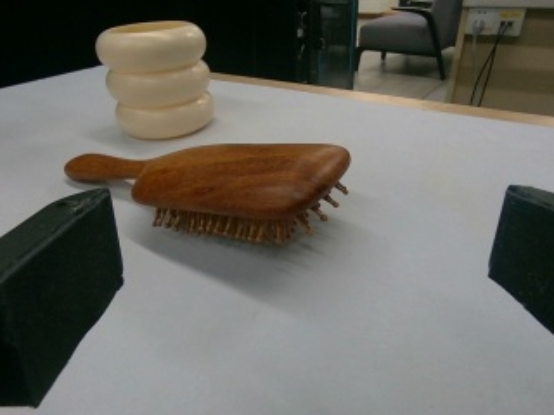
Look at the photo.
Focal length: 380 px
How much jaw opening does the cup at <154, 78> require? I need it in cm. roughly 9.7 cm
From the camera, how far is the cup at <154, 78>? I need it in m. roughly 0.344 m
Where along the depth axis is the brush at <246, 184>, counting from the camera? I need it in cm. roughly 19.1 cm
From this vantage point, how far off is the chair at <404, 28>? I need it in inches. roughly 120.5 in
